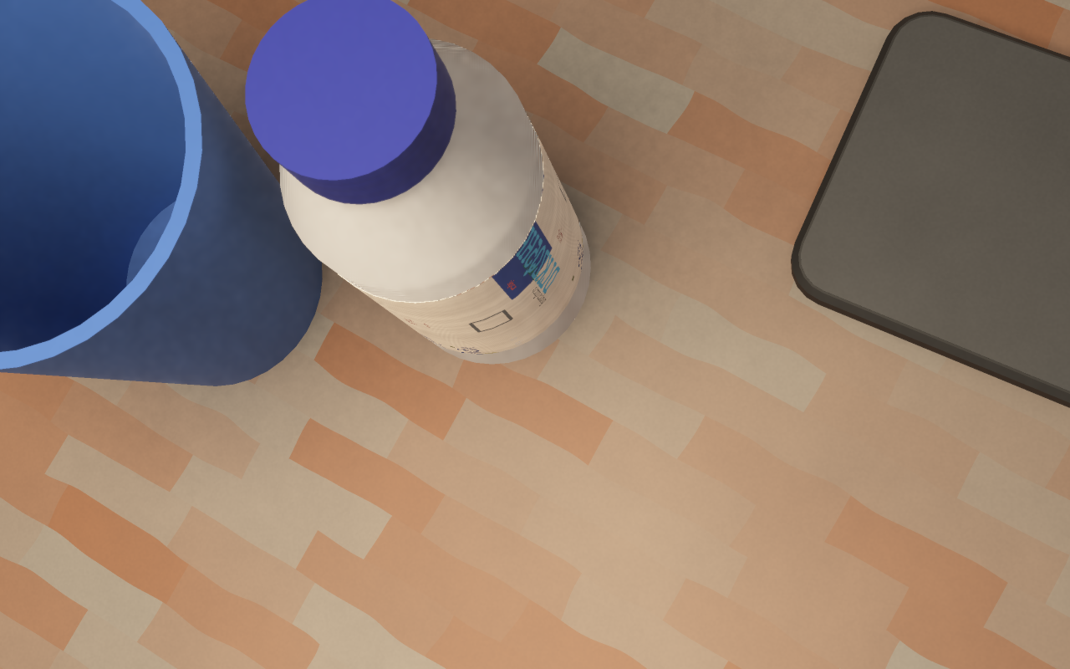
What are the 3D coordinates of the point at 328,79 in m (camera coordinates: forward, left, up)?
(0.196, 0.031, 0.038)

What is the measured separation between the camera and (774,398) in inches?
11.71

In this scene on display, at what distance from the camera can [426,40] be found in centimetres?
19.4

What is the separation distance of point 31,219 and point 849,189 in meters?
0.18

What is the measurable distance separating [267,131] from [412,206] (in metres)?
0.03

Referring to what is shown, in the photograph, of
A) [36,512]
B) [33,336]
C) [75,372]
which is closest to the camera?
[75,372]

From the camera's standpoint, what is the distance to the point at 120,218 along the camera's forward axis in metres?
0.32

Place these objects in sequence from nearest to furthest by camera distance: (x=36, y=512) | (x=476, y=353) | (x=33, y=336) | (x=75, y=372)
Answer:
(x=75, y=372) < (x=33, y=336) < (x=476, y=353) < (x=36, y=512)

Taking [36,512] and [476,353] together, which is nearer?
[476,353]

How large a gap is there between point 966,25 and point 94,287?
0.21m

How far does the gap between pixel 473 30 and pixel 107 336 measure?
0.14m

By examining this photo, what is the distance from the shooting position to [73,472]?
32.2 centimetres

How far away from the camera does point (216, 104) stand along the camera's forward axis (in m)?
0.24

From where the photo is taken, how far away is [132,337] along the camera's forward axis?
0.23m

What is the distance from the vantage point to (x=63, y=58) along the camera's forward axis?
10.34 inches

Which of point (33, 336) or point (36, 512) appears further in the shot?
point (36, 512)

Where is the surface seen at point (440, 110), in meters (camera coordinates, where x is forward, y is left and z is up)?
(0.196, 0.014, 0.034)

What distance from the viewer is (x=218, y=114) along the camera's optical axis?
0.24 metres

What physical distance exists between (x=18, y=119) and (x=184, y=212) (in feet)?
0.24

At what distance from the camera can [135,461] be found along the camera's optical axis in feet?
1.05

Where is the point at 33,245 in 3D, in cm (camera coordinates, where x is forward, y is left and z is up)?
(29.0, 11.2, 2.0)
